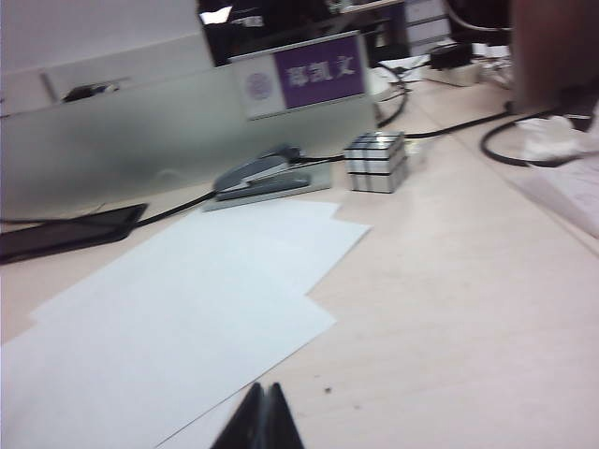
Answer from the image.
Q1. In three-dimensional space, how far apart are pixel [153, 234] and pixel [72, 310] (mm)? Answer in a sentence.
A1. Going straight from pixel [153, 234] to pixel [72, 310] covers 144 mm.

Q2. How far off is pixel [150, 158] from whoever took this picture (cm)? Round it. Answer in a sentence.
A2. In camera coordinates, pixel [150, 158] has a depth of 66 cm.

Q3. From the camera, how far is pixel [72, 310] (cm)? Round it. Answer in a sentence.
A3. The depth of pixel [72, 310] is 43 cm.

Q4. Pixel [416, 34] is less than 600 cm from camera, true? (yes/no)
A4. Yes

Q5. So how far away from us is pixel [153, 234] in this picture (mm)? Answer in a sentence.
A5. The camera is separated from pixel [153, 234] by 550 mm.

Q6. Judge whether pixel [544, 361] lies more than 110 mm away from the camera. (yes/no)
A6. Yes

